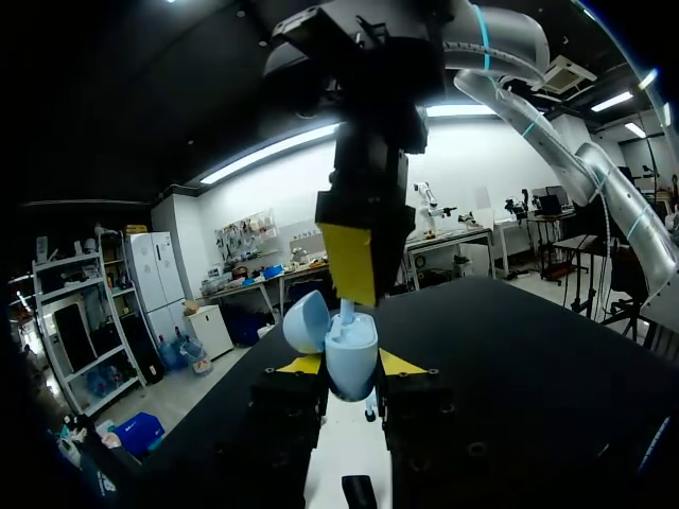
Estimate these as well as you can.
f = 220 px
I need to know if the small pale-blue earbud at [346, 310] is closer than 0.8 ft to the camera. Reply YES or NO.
YES

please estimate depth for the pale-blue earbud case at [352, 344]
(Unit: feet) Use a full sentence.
The distance from the camera to the pale-blue earbud case at [352, 344] is 0.3 ft.

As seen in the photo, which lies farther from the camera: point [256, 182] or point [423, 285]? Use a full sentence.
Between point [423, 285] and point [256, 182], the one that lies farther from the camera is point [256, 182].

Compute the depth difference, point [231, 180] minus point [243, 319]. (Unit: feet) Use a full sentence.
The depth gap between point [243, 319] and the farther point [231, 180] is 1.6 ft.

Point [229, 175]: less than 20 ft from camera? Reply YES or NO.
YES

